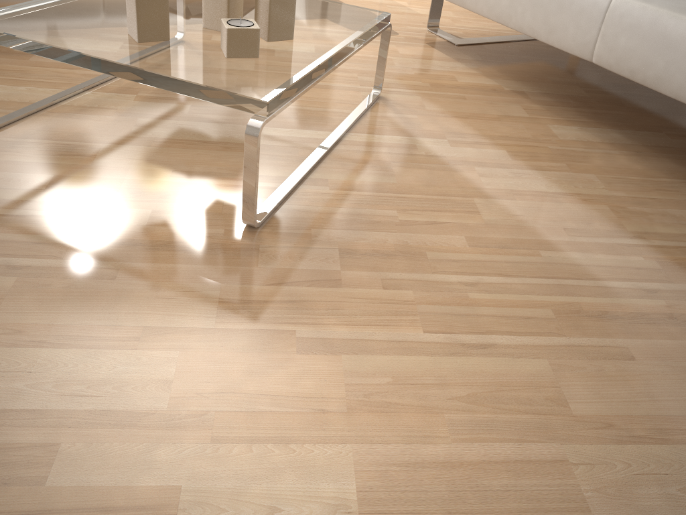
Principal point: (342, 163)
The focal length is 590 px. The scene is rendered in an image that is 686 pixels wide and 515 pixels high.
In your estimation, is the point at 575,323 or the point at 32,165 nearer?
the point at 575,323

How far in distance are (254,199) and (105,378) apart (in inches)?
15.0

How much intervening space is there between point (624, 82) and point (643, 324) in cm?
136

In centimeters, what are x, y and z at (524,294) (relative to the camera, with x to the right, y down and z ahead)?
(31, 22, 101)

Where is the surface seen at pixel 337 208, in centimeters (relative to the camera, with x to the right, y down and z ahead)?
(-1, 9, 118)

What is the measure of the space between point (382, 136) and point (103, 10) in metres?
0.72

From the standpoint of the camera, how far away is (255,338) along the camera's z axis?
85cm

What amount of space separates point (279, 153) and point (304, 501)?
81 cm

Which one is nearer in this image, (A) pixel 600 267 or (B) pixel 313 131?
(A) pixel 600 267

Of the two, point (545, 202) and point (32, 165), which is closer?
point (32, 165)

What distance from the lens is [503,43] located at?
2.37 metres

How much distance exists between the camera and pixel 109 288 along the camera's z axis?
0.91 meters

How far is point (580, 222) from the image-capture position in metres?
1.23

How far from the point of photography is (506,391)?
82 centimetres

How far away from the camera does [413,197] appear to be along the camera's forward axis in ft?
4.09

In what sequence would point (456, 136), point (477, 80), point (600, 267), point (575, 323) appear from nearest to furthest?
1. point (575, 323)
2. point (600, 267)
3. point (456, 136)
4. point (477, 80)

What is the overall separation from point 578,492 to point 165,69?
2.94 ft

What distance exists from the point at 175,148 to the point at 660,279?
1.02m

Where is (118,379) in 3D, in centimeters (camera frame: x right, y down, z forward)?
(-29, 28, 77)

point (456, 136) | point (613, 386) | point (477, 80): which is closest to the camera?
point (613, 386)

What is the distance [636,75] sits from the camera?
1487 mm

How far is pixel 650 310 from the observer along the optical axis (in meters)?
1.01

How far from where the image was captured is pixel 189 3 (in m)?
1.46
